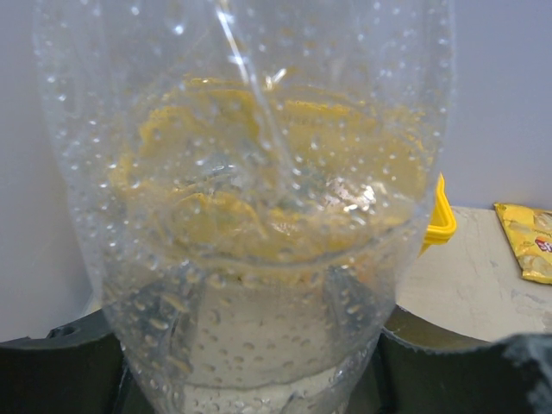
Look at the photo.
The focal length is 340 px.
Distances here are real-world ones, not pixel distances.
dist the spot at 440,295 to the spot at 417,263: 3.0 inches
dist the spot at 31,336 to the spot at 4,166: 9.3 inches
dist the spot at 23,216 to the spot at 47,323: 6.7 inches
depth reading for the spot at 23,216: 16.5 inches
the spot at 4,166 depth: 14.9 inches
